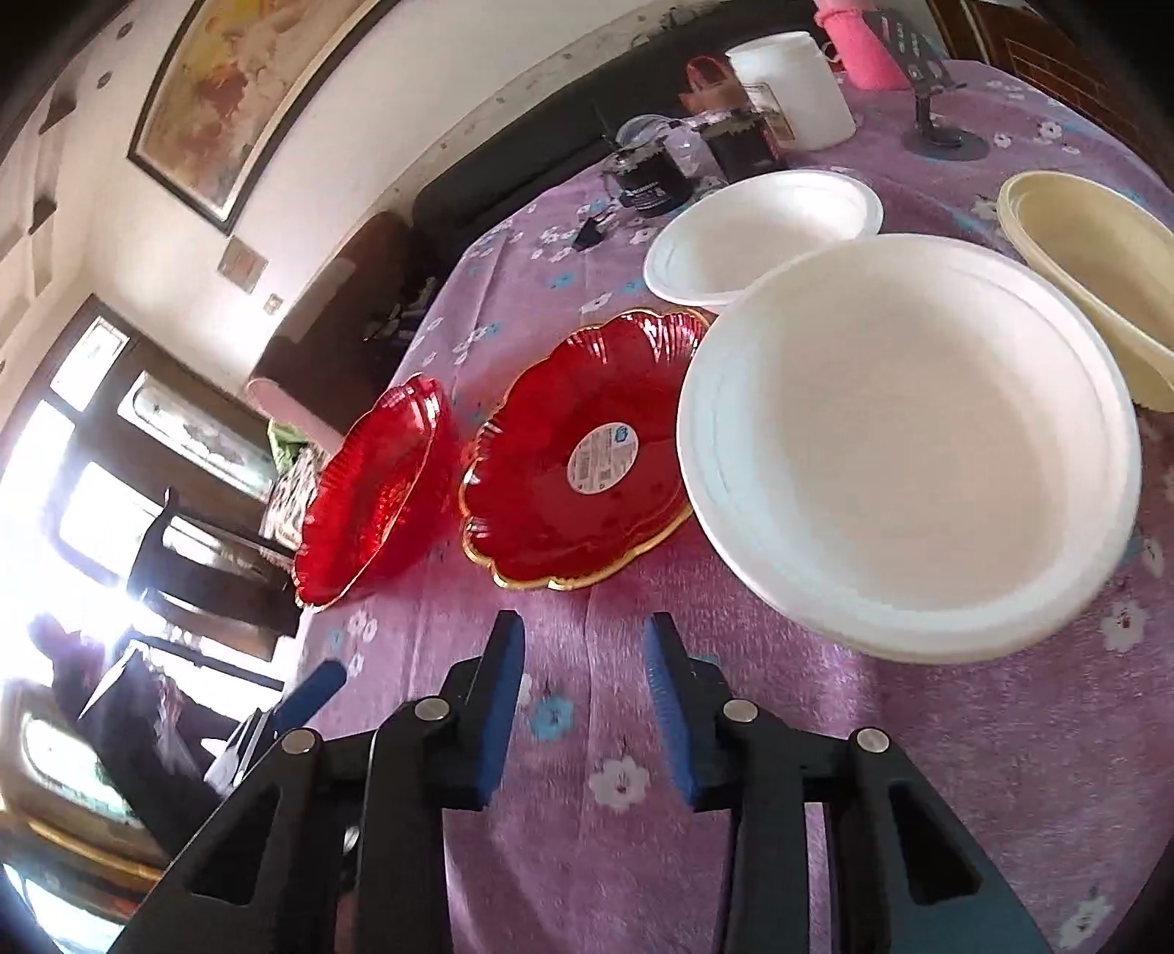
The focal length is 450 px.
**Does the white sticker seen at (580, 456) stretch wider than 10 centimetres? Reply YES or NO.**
NO

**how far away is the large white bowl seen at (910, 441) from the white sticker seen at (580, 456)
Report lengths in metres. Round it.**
0.17 metres

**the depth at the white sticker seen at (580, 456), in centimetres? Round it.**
25 centimetres

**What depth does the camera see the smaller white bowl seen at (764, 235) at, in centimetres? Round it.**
22 centimetres

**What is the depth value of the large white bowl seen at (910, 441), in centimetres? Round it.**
13 centimetres

